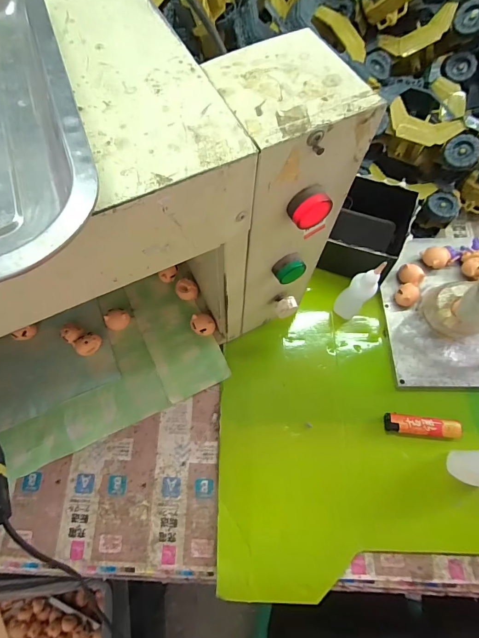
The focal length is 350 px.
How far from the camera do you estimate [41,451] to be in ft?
1.236

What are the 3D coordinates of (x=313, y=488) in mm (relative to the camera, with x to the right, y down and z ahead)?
(79, 184, 387)

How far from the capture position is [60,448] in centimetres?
38.1

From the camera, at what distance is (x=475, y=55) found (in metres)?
0.478

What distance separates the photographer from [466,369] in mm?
430

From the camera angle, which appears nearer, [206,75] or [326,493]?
[206,75]

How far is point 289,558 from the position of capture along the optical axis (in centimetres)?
35.7

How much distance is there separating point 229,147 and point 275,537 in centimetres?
36.6

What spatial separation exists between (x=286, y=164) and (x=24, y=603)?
93.2cm

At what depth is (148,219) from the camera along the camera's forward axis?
190 millimetres

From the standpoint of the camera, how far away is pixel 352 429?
411mm

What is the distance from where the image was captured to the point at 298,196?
9.49 inches

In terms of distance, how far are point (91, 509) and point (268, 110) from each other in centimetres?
40.3

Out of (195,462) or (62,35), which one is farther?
(195,462)

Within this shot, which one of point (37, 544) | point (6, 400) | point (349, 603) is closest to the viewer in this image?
point (37, 544)

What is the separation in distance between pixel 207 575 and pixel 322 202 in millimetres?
367

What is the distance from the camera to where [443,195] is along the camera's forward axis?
0.474 metres

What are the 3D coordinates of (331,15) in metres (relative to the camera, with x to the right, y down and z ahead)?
(0.117, -0.392, 0.456)

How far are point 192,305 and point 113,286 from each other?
8.92 inches

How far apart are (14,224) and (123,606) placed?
695 mm

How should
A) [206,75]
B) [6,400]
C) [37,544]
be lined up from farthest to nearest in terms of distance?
[6,400]
[37,544]
[206,75]

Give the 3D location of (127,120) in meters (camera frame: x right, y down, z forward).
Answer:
(-0.063, -0.112, 0.192)

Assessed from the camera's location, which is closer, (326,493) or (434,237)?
(326,493)
